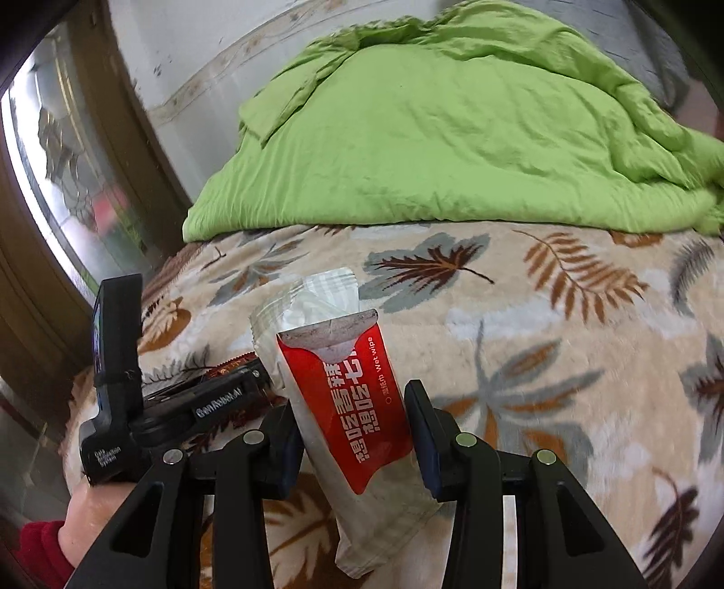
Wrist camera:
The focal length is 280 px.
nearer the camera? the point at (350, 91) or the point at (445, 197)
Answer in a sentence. The point at (445, 197) is closest.
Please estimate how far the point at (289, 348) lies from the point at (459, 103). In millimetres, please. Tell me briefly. Straight line: 464 millimetres.
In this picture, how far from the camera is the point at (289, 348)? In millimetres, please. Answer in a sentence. It's roughly 96 millimetres from the lens.
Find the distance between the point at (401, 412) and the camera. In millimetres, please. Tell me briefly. 105 millimetres.
